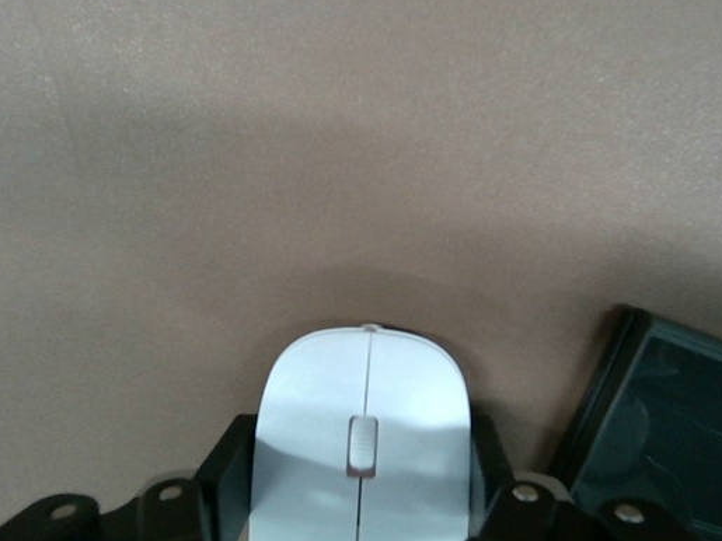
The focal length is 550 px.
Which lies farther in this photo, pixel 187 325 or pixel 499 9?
pixel 187 325

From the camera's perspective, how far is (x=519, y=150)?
0.137 m

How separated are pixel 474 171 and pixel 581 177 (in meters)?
0.028

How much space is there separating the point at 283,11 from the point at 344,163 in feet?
0.131

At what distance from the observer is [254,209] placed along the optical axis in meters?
0.145

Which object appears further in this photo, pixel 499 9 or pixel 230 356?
pixel 230 356

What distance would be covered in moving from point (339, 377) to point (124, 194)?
0.075 metres

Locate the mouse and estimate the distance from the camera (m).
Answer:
(363, 457), 0.143 m

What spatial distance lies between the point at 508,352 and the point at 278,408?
0.208 feet

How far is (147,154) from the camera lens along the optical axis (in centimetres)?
14.5

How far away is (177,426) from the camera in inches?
6.30

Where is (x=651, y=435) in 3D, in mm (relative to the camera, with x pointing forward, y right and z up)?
(137, 76, -43)

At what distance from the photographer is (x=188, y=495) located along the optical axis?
0.384ft

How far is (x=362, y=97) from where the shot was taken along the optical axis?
0.137m

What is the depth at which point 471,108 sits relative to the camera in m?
0.136

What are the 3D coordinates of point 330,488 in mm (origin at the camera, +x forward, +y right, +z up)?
(144, -8, -57)

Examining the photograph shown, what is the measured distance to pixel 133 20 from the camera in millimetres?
138

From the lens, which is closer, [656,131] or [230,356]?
[656,131]
